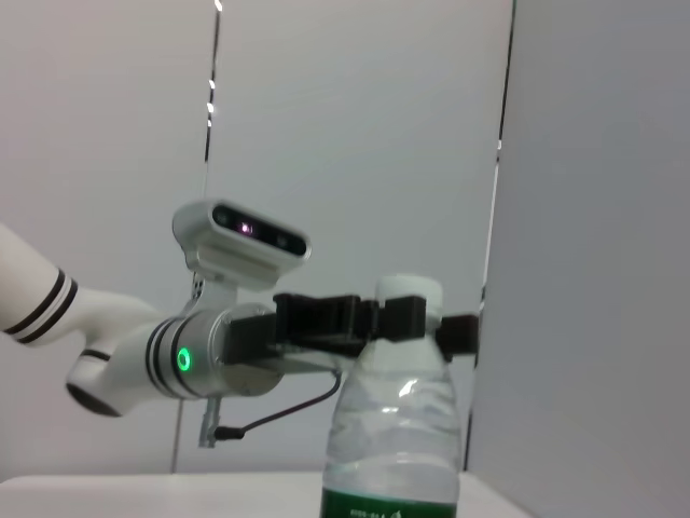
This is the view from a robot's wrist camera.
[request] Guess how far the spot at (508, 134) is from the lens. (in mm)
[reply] 908 millimeters.
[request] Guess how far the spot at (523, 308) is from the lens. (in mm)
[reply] 842 millimeters.
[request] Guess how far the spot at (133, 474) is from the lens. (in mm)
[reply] 806 millimeters.
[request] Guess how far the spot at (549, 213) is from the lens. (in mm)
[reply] 810 millimeters.
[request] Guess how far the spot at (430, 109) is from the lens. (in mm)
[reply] 897 millimeters.
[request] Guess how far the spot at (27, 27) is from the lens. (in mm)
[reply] 748 millimeters.
